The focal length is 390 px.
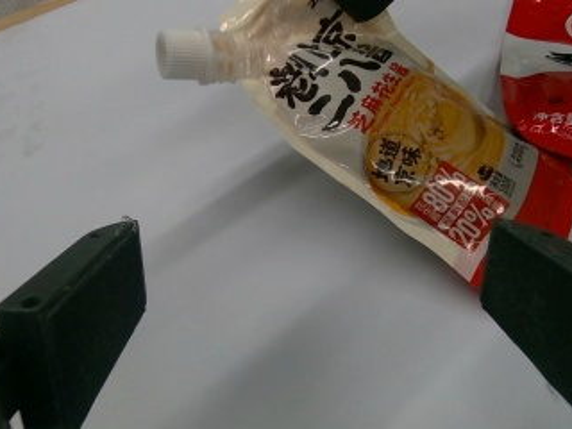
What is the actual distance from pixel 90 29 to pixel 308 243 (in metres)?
0.279

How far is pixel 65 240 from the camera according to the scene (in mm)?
185

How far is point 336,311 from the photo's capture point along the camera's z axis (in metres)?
0.153

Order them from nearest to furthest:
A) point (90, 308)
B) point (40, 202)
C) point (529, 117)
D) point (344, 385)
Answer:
point (90, 308), point (344, 385), point (529, 117), point (40, 202)

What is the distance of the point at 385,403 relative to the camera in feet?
0.436

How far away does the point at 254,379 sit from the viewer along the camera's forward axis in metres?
0.140

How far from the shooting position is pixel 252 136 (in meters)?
0.219

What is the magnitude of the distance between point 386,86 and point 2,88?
0.907 feet

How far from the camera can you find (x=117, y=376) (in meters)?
0.144

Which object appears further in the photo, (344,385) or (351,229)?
(351,229)

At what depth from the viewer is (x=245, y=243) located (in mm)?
175

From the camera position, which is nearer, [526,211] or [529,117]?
[526,211]

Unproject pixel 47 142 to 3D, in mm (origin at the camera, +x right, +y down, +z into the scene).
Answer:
(-147, -45, 231)

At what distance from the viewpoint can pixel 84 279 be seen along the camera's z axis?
0.068m

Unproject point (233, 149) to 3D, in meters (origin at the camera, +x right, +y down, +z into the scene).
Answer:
(-0.029, -0.036, 0.213)

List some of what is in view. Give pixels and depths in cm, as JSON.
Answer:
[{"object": "spout pouch", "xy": [374, 134], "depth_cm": 15.0}]

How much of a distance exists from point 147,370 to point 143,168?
110mm

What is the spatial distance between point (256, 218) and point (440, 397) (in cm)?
10.3
